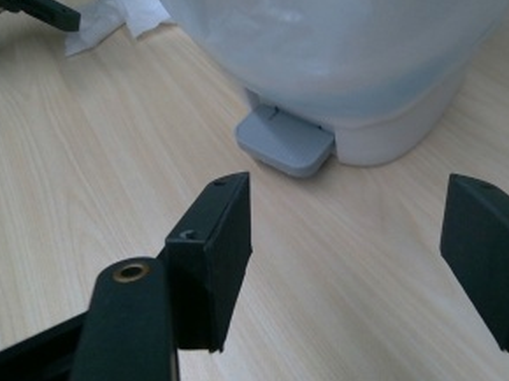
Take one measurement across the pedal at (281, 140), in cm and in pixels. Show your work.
True span ≈ 6.7 cm
Edge pixels: (241, 123), (325, 160)
Apparent span = √((325 - 241)² + (160 - 123)²) = 92 px
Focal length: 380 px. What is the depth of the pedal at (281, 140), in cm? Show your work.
Distance from the camera = focal length × true span / apparent span = 380 × 6.7 / 92 = 27.7 cm
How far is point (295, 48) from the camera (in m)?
0.181
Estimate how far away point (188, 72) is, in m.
0.359
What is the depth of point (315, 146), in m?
0.256
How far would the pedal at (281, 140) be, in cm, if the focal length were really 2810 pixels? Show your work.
Distance from the camera = focal length × true span / apparent span = 2810 × 6.7 / 92 = 204.6 cm
